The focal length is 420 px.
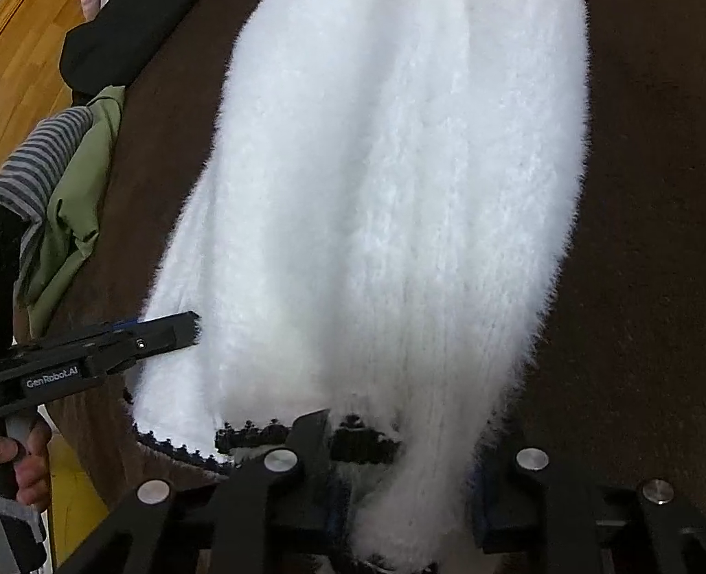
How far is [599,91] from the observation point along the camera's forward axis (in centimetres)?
14.1

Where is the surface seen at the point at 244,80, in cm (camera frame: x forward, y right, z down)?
(20.0, -6.1, -10.9)

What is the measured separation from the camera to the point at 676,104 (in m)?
0.119

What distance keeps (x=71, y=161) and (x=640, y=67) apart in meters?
0.638

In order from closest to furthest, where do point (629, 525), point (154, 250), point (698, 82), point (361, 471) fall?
point (629, 525), point (361, 471), point (698, 82), point (154, 250)

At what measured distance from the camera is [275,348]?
0.458 ft

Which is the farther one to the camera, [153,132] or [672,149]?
[153,132]

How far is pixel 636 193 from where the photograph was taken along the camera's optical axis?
0.413ft

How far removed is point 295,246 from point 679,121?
0.523 ft

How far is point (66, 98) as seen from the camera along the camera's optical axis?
0.940 m

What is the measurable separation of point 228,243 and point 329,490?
4.53 inches

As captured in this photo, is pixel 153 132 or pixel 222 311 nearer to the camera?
pixel 222 311

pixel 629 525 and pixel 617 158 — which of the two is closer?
pixel 629 525

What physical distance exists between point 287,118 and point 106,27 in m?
0.804

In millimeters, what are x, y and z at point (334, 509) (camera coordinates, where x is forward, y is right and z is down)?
(73, -5, 43)

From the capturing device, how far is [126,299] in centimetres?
36.0

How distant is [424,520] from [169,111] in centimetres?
49.3

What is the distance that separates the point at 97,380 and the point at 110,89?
66.9 centimetres

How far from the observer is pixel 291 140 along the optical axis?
0.168 meters

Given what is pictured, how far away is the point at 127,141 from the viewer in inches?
19.75

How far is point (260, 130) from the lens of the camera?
17.9cm

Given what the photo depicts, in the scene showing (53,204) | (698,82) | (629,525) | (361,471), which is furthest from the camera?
(53,204)

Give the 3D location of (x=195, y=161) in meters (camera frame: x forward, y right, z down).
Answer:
(0.340, -0.142, -0.108)
